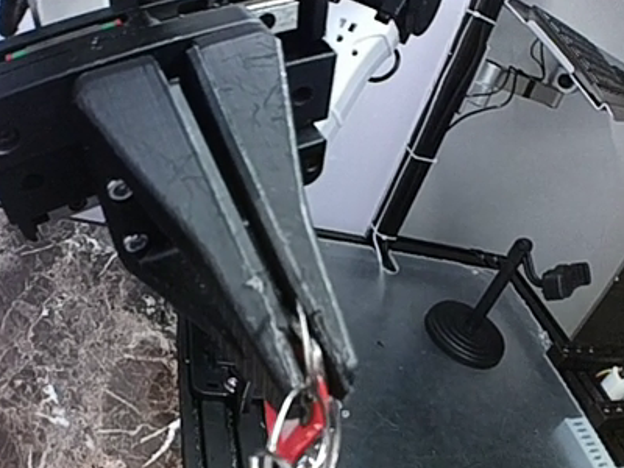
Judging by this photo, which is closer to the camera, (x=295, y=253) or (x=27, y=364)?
(x=295, y=253)

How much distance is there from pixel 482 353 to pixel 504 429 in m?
0.110

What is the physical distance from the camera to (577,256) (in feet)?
3.791

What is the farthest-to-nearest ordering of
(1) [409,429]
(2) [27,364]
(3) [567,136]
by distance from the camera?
1. (3) [567,136]
2. (1) [409,429]
3. (2) [27,364]

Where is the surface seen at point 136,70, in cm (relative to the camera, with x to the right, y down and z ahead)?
(-3.7, -3.4, 10.5)

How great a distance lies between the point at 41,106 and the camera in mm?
104

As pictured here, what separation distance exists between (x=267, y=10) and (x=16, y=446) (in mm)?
360

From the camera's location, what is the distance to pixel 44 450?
341 millimetres

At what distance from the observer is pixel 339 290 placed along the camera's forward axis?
2.138ft

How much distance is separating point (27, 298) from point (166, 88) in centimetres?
43.7

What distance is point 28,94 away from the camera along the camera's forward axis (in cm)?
10.0

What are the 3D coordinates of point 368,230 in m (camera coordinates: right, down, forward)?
(0.083, -0.006, 0.777)

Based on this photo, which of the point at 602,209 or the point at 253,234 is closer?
the point at 253,234

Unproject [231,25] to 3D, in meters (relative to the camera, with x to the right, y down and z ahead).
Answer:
(-0.018, -0.048, 0.116)

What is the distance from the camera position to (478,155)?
0.896m

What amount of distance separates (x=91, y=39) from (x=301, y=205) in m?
0.062

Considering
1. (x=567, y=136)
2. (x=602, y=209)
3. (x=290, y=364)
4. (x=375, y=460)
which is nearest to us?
(x=290, y=364)

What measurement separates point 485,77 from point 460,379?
37.8cm

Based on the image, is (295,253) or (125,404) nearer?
(295,253)

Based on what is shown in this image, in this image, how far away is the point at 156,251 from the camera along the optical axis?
0.444 feet

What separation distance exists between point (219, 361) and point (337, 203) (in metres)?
0.344

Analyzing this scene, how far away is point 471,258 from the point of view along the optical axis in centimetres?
86.5

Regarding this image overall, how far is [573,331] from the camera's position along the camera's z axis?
4.313 ft
